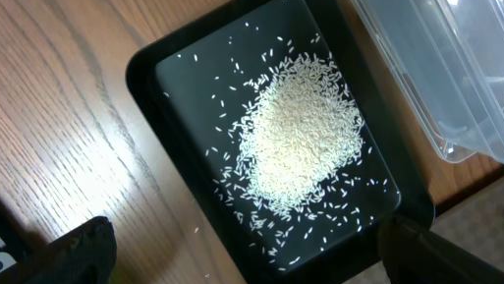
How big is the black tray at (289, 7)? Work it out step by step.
Physical size ≈ 29.0 cm
Edges: (214, 11), (357, 272)
Apparent size = sqrt((357 - 214)^2 + (272 - 11)^2) = 298 px
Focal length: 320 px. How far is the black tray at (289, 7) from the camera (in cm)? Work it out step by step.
Distance from the camera = focal length * physical size / apparent size = 320 * 29.0 / 298 = 31.1 cm
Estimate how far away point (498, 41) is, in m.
0.32
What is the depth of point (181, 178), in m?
0.31
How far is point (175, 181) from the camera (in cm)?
31.2
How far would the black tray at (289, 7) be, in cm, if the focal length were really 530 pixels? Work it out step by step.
Distance from the camera = focal length * physical size / apparent size = 530 * 29.0 / 298 = 51.6 cm
